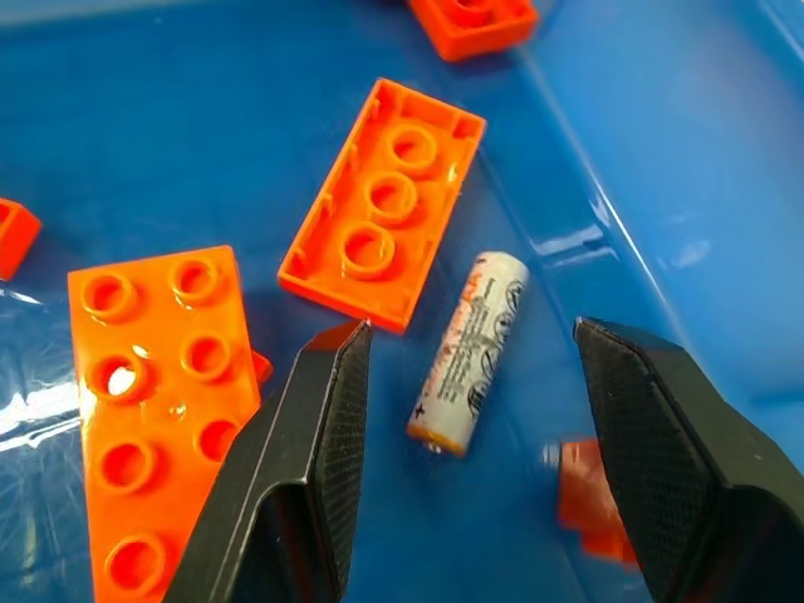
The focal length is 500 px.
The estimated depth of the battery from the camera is twelve centimetres.
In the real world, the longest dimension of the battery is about five centimetres.
